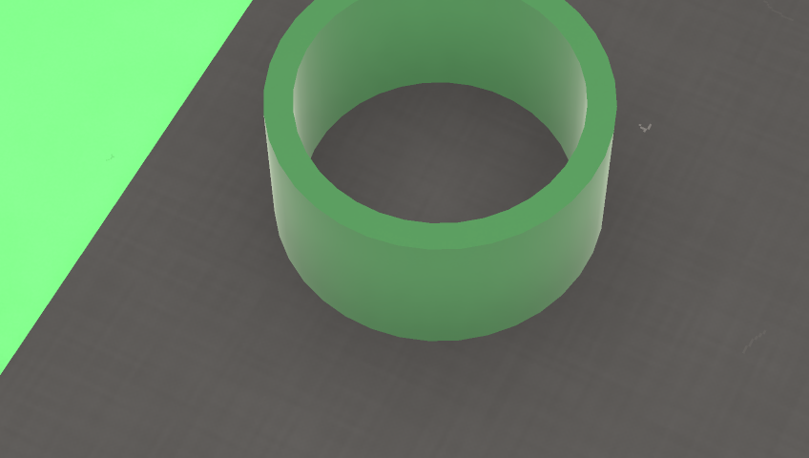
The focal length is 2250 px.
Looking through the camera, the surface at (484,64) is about 24.8 inches away.
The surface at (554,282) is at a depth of 23.5 inches.
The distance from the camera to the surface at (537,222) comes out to 22.1 inches.
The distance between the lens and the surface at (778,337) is 23.6 inches.
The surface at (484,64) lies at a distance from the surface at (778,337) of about 4.4 inches.
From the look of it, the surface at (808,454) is 22.9 inches from the camera.
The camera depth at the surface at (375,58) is 24.6 inches.
